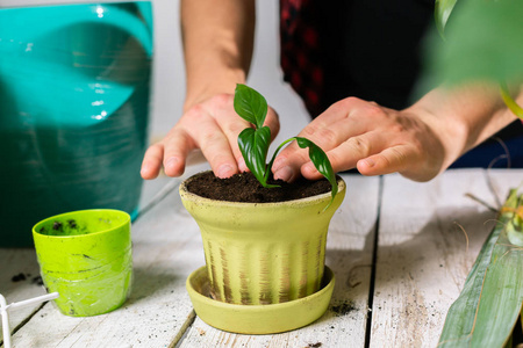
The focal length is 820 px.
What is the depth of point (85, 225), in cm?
77.5
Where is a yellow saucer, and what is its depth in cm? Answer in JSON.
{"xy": [257, 312], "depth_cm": 66.8}
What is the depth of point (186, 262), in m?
0.835
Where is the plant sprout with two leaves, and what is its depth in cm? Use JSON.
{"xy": [263, 139], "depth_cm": 64.2}
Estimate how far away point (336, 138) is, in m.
0.771
